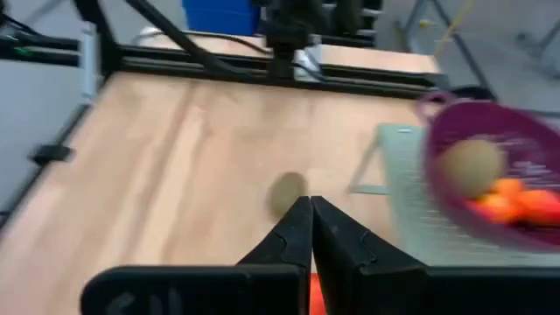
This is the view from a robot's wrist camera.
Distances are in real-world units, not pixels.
The vector from pixel column 220, row 15 to pixel column 375, row 68 has a length of 175.8 cm.
By my estimate, pixel column 544, row 139 is 26.8 cm from the camera.
Between pixel column 444, row 284 and pixel column 220, row 15, the one lying at greater depth is pixel column 220, row 15.
Of pixel column 77, row 106 and pixel column 375, row 68, the more remote from the camera is pixel column 375, row 68.
From the viewpoint of this photo, pixel column 201, row 15 is 206.8 cm away.
Relative to the camera, pixel column 108, row 107 sits at a depth of 54.9 cm.
distance from pixel column 108, row 107 to pixel column 444, row 284 is roughly 63.9 cm
